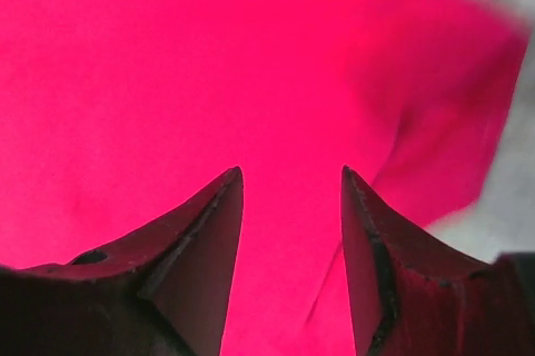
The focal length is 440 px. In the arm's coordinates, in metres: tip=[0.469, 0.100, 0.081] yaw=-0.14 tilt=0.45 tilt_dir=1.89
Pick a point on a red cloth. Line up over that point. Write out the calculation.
Red cloth: at (125, 60)
Going straight down, the gripper lands at: (324, 103)
Gap right in the picture ≈ -0.098 m
Gap up in the picture ≈ 0.016 m
Picture right, in the arm's axes = (cos(yaw), sin(yaw)) = (cos(-0.14), sin(-0.14)) = (0.990, -0.140)
Picture up, in the arm's axes = (-sin(yaw), cos(yaw)) = (0.140, 0.990)
Move = gap right × picture right + gap up × picture up = -0.098 × (0.990, -0.140) + 0.016 × (0.140, 0.990) = (-0.095, 0.030) m
Target = tip + move = (0.469, 0.100) + (-0.095, 0.030) = (0.374, 0.130) m
Distance to move = √((-0.095)² + 0.030²) = 0.100 m
Lined up before moving (within 0.02 m)? 0.100 ≥ 0.02, so no
